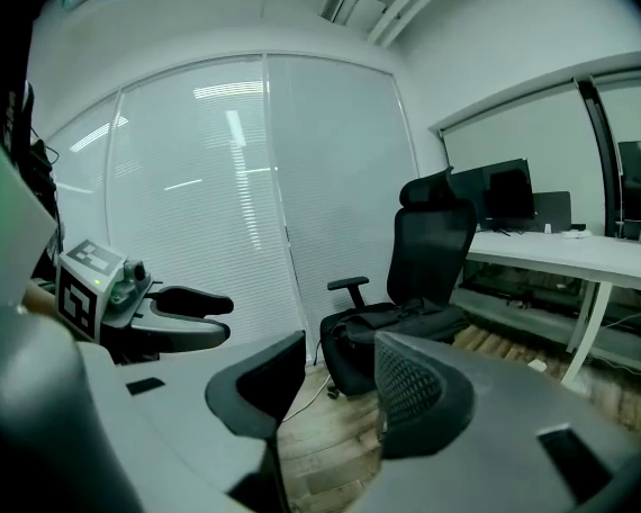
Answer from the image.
> What distance is the black bag @ [405, 322] from the camera at?
About 349 mm.
> 3000 mm — is the surface at [348, 233] closer than that to the camera?
Yes.
> The surface at [283, 140]: less than 700 mm from camera?
No.
> Is the surface at [369, 159] or the surface at [184, 169] the nearer one?
The surface at [184, 169].
> If you measured straight from the surface at [369, 159] to the black bag @ [405, 322] with a ruler, what would you get?
About 1242 mm.
> From this vantage point, how far off is the surface at [417, 272]?
About 761 mm.
> camera to the surface at [369, 181] distance pls
About 1197 mm.
